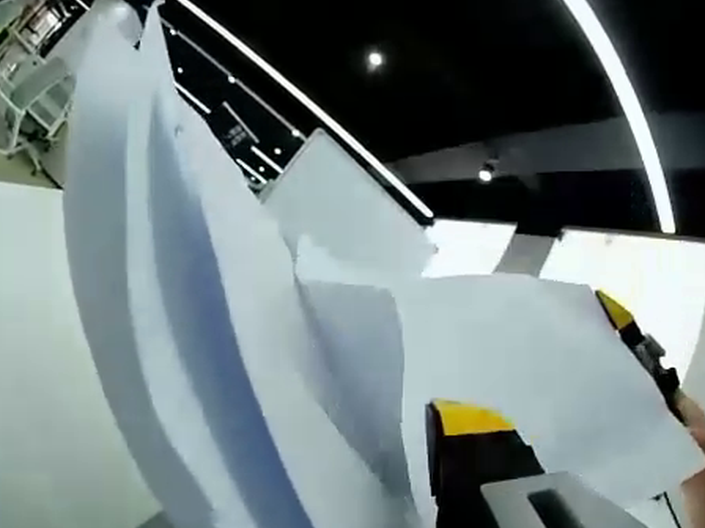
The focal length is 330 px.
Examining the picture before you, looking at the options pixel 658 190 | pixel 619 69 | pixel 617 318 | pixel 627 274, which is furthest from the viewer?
pixel 627 274

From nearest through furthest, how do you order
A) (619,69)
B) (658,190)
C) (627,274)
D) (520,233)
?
1. (619,69)
2. (658,190)
3. (627,274)
4. (520,233)

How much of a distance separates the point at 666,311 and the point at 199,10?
5860mm

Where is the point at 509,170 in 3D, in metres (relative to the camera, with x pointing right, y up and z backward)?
(1.607, 0.962, -3.056)

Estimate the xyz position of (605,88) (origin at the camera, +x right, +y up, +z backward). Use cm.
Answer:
(172.0, 120.6, -154.9)

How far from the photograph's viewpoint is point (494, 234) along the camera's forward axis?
3.87m

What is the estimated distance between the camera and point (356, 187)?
1408 millimetres

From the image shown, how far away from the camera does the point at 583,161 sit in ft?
7.31

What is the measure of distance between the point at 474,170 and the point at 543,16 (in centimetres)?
210.9

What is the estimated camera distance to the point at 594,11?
92.4 cm

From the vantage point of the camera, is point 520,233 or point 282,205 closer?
point 282,205

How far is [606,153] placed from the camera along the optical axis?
1964mm

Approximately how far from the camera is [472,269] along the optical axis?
12.524ft

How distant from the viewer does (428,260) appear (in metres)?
1.71

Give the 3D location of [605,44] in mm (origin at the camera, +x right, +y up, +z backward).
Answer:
(1262, 1117, -1032)

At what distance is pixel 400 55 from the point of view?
102.39 inches

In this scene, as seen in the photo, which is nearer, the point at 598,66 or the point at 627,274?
the point at 598,66

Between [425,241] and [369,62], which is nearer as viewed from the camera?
[425,241]

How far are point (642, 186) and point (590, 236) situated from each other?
878mm

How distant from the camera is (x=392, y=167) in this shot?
4.59m

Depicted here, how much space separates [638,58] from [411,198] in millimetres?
3759

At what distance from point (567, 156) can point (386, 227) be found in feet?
6.62

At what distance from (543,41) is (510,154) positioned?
1.34 meters
